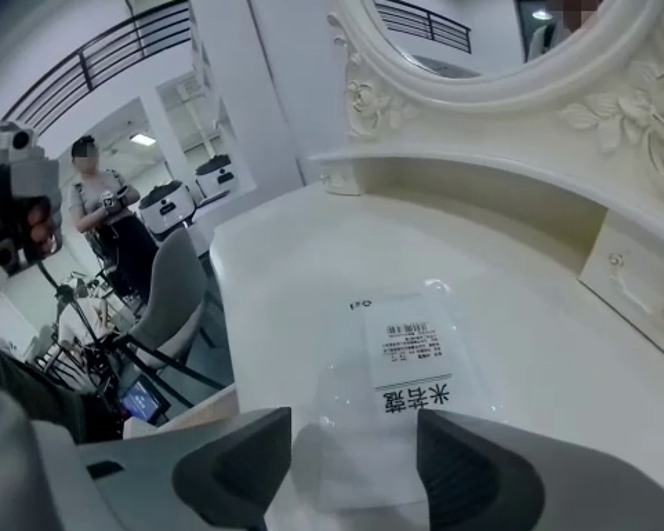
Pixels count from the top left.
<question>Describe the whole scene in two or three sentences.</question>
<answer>A gripper with two dark fingertips is over a glossy white dressing table, where a clear plastic packet with a printed white label lies. An ornate white-framed mirror stands at the back of the table. To the left are a grey chair, a standing person with a blurred face, white machines and a dark railing higher up.</answer>
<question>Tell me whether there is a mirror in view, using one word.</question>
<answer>Yes</answer>
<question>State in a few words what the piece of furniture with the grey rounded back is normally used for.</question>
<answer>Sitting on.</answer>
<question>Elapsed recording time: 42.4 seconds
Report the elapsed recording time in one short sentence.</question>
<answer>The elapsed recording time is 42.4 seconds.</answer>
<question>Estimate the extra distance from the camera to the spot at (508, 297) compared with the spot at (367, 497). Use cm.</question>
<answer>7.1 cm</answer>
